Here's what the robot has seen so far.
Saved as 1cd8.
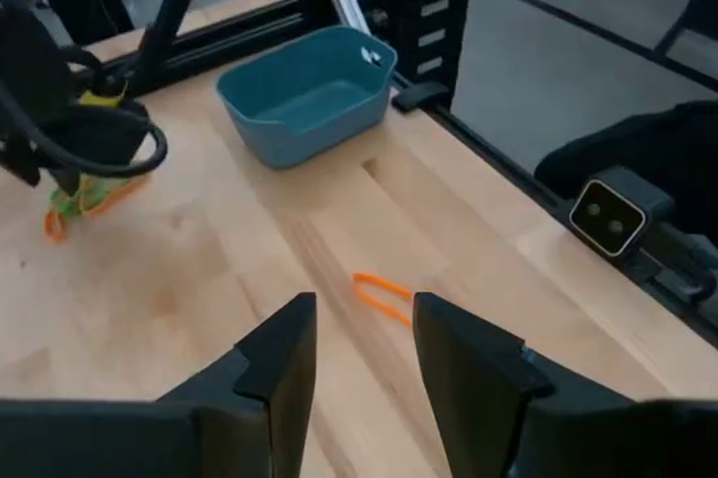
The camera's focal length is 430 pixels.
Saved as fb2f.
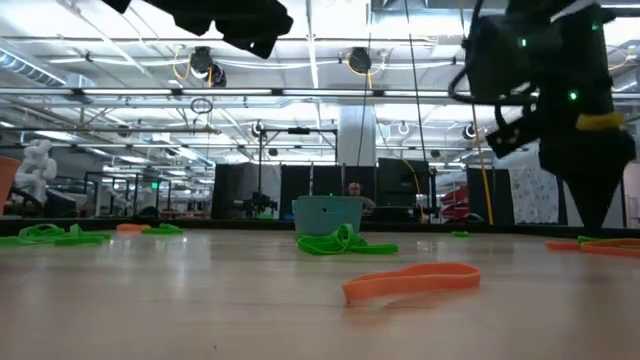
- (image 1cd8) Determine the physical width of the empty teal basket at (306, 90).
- Somewhere near 6.3 inches.
